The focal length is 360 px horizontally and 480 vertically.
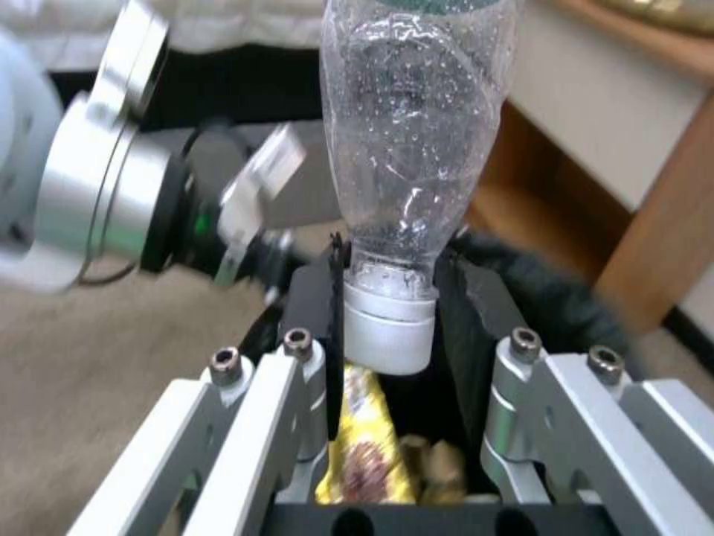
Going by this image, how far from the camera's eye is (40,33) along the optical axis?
50.4 centimetres

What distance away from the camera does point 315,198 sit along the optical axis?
2.749ft

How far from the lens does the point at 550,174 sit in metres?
1.016

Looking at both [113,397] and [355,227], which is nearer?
[355,227]

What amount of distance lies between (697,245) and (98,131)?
3.084 feet

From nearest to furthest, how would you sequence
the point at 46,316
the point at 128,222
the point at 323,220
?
the point at 128,222 → the point at 46,316 → the point at 323,220

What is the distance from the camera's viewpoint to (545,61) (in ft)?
2.174

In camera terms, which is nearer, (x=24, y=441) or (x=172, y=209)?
(x=172, y=209)

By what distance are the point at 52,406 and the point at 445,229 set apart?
694 mm

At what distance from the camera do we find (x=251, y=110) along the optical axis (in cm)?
72.3

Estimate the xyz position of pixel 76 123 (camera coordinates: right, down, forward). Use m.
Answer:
(-0.188, -0.073, 0.242)

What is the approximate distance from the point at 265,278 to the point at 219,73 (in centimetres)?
47.5

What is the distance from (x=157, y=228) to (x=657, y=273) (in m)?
0.840

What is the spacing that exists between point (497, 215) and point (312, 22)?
552 mm

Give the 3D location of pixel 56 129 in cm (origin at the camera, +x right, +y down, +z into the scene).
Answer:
(-19.9, -6.9, 23.8)

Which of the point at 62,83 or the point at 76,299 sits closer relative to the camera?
the point at 62,83

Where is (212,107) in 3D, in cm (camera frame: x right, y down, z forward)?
(-27.7, -23.0, 69.0)

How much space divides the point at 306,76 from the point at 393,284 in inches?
26.88

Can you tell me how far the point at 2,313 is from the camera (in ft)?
2.120

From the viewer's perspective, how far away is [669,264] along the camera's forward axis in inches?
27.01

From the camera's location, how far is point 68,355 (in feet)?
2.023

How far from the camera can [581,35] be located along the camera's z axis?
59.3cm

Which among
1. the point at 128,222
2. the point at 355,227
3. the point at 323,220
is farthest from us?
the point at 323,220
